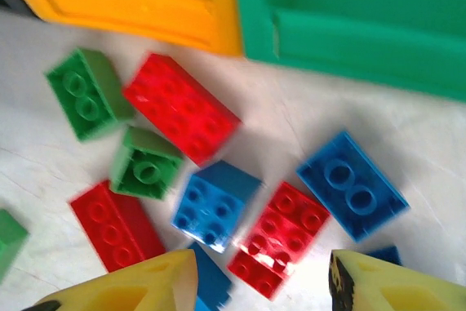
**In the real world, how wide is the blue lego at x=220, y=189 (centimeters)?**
2.9cm.

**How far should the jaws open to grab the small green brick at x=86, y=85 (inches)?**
1.5in.

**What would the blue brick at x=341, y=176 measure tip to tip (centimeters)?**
4.7cm.

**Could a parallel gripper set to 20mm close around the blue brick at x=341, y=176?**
No.

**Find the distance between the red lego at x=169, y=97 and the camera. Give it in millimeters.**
178mm.

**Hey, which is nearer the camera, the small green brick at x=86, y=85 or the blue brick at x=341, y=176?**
The blue brick.

